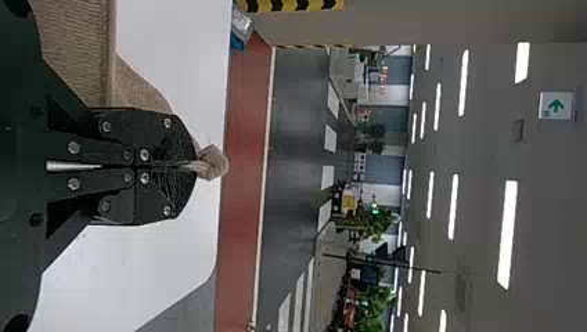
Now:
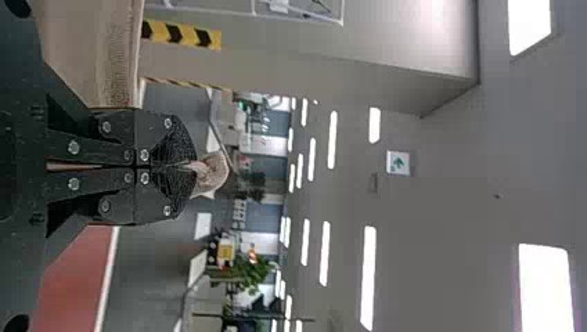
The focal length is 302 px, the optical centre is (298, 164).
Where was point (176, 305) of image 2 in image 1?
[309, 245]
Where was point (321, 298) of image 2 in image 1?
[449, 252]
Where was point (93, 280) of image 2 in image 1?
[252, 219]
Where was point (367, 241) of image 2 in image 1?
[508, 196]
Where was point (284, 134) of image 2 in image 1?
[405, 82]
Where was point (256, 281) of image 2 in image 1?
[379, 230]
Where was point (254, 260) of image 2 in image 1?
[376, 211]
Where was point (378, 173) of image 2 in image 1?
[526, 119]
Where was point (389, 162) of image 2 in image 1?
[542, 106]
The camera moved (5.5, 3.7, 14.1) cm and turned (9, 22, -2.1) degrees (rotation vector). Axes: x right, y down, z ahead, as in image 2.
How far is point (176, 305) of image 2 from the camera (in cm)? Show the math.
In image 1: (309, 245)
Lens distortion: small
Corrected for the turn = (309, 245) rotated by (-9, -22, 2.1) degrees = (181, 305)
Disparity in x = 181 - 176 = 5 px, too small to triangulate
Estimated depth ≈ 526.3 cm
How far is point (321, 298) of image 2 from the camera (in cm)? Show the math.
In image 1: (449, 252)
Lens distortion: small
Corrected for the turn = (449, 252) rotated by (-9, -22, 2.1) degrees = (323, 298)
Disparity in x = 323 - 321 = 2 px, too small to triangulate
Estimated depth ≈ 612.5 cm
